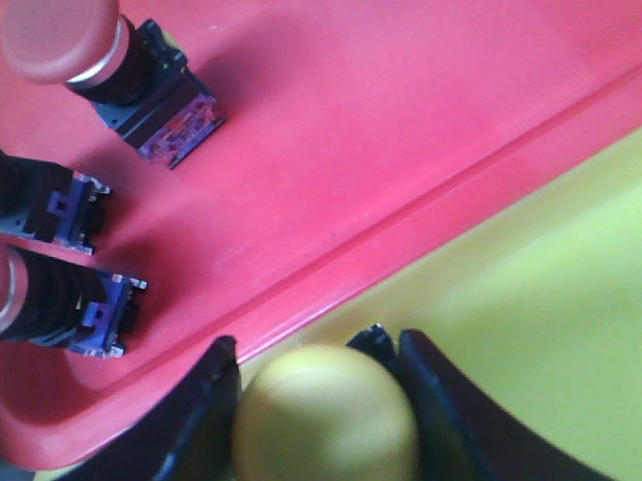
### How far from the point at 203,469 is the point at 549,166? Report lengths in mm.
130 mm

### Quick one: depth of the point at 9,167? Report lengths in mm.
177 mm

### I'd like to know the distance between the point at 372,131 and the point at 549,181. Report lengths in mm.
71 mm

